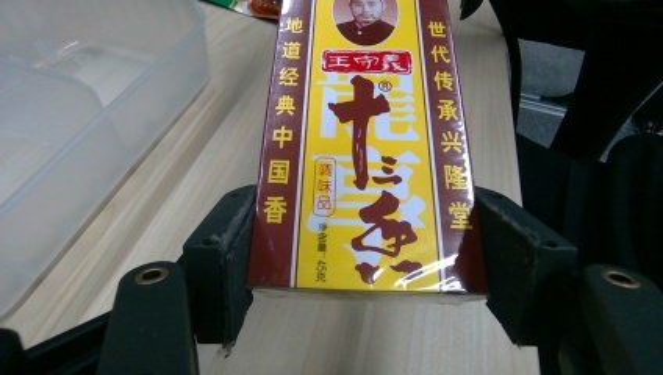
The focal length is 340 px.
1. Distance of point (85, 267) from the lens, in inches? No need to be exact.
Point (85, 267) sits about 7 inches away.
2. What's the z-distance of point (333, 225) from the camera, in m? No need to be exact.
Around 0.07 meters.
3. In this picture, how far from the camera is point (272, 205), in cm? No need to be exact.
Approximately 8 centimeters.
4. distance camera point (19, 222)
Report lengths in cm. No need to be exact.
Its depth is about 14 centimeters.
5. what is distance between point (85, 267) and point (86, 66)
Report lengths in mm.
Just about 182 millimeters.
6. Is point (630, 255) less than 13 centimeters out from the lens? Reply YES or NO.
NO
